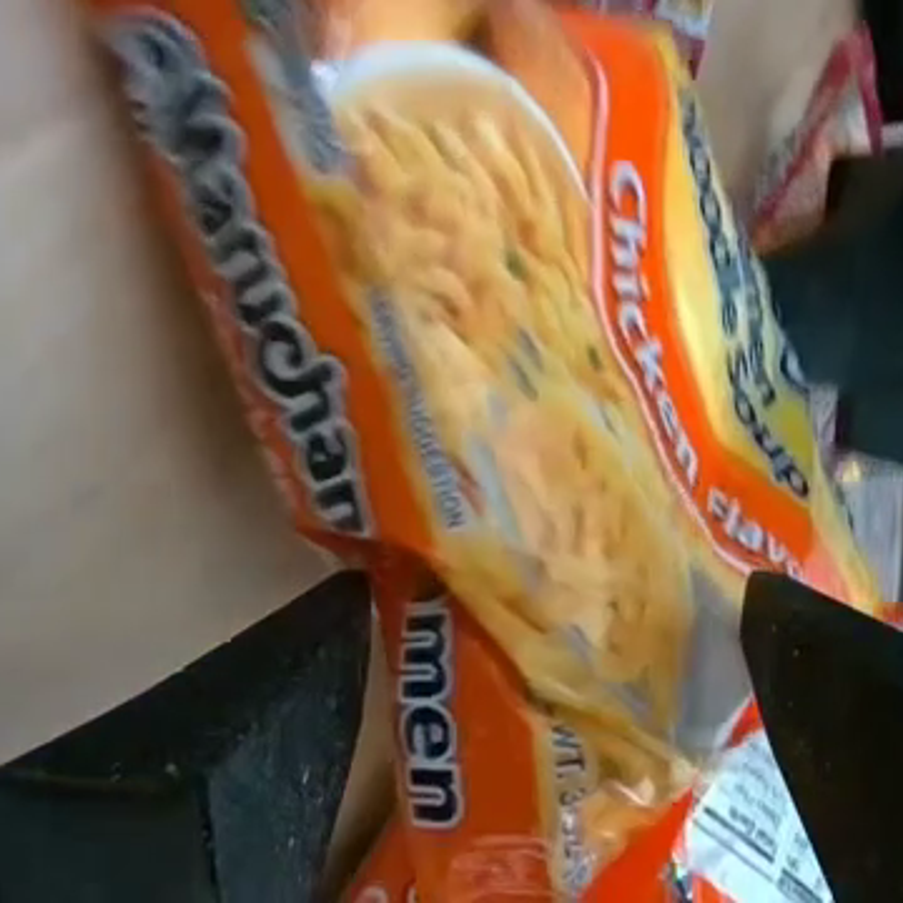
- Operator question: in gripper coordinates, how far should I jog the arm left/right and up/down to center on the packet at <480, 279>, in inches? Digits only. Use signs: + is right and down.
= -0.4, -1.6
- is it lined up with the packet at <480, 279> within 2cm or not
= no
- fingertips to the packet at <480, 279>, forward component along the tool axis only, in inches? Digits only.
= 0.3
